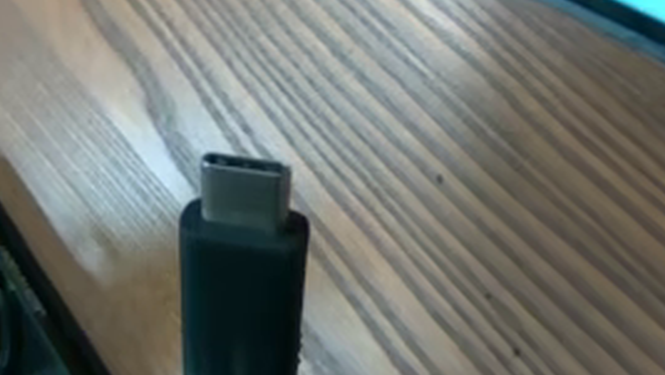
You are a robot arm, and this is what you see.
Give me the range from the camera to pixel (x=487, y=202). about 28.4 cm
Give me the range from the camera to the charger at (x=246, y=279). about 8.3 cm
Give me the range from the camera to pixel (x=571, y=170). about 27.1 cm
Give me the range from the camera to pixel (x=160, y=65). about 36.0 cm
Give me the range from the camera to pixel (x=65, y=319). about 37.4 cm
Give me the range from the camera to pixel (x=204, y=95). about 34.7 cm
Check: pixel (x=112, y=321) nearer than 70 cm to camera? (yes/no) yes
